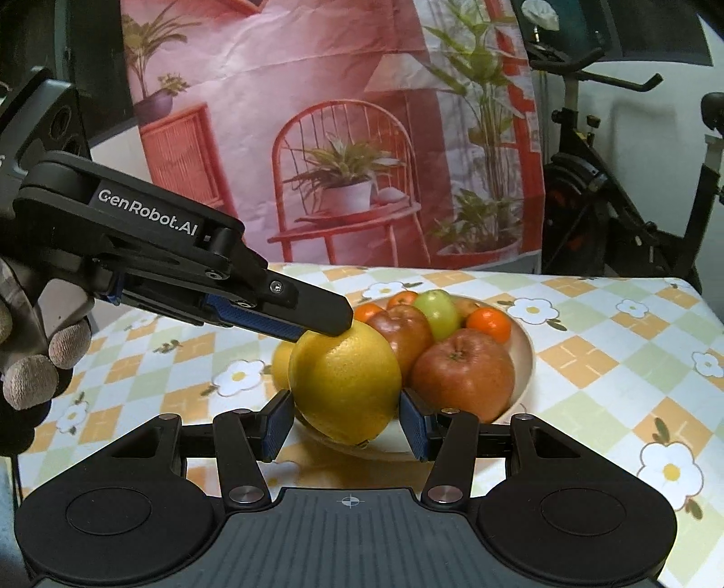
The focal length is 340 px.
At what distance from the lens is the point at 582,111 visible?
0.814 meters

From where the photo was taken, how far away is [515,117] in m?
0.871

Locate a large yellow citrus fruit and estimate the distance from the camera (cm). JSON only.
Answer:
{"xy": [345, 382], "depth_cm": 12.5}

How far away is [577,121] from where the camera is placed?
81.7cm

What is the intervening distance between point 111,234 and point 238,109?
2.832ft

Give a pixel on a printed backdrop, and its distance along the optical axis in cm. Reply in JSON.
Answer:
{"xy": [344, 136], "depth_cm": 82.9}

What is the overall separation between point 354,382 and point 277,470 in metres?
0.121

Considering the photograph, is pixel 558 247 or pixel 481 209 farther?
pixel 558 247

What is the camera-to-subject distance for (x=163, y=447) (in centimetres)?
6.9

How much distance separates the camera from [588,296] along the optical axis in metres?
0.305

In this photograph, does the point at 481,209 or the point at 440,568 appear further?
the point at 481,209

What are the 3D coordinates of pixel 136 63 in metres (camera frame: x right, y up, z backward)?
(-0.576, 0.694, -0.588)

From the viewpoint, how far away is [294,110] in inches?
30.27

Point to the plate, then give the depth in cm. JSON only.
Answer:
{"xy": [527, 358], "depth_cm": 21.6}

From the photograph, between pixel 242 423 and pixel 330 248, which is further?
pixel 330 248

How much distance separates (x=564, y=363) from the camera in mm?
230

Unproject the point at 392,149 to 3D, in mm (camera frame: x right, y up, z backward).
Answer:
(131, 473, -871)

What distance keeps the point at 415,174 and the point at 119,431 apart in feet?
3.094

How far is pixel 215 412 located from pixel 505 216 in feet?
3.563

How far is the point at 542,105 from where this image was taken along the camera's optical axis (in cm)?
89.7
